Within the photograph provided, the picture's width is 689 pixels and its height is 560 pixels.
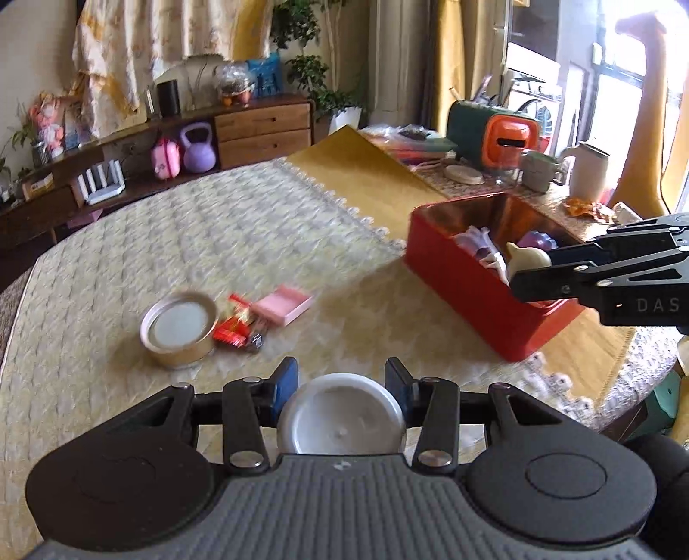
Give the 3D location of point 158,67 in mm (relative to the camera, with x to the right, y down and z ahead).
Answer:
(-949, -1140, 1179)

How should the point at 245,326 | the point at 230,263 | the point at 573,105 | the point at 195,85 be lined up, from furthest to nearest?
1. the point at 573,105
2. the point at 195,85
3. the point at 230,263
4. the point at 245,326

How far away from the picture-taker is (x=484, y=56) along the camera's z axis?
129.1 cm

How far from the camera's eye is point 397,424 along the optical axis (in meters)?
0.09

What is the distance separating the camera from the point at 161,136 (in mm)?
1410

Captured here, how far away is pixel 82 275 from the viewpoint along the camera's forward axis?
1.130 ft

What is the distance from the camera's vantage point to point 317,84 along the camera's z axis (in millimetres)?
1574

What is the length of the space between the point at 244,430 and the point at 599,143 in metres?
3.18

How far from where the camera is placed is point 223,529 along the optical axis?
40mm

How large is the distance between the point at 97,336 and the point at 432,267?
36.5cm

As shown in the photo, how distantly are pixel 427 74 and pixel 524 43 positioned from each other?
75.8 centimetres

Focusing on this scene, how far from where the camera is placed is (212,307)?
27.4 centimetres

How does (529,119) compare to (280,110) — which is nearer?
(529,119)

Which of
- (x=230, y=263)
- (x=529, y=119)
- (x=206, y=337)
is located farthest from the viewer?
(x=529, y=119)

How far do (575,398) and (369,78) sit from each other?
1.91 meters

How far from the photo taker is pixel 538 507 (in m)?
0.04

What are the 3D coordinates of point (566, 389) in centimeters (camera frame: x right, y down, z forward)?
(20.0, 9.1, 22.4)

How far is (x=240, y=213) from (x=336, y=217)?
0.14m

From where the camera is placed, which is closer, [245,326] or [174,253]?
[245,326]

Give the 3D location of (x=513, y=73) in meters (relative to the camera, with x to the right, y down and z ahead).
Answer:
(1.018, -1.265, 1.391)

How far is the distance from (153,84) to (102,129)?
0.38 metres

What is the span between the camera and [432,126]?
1.56 m
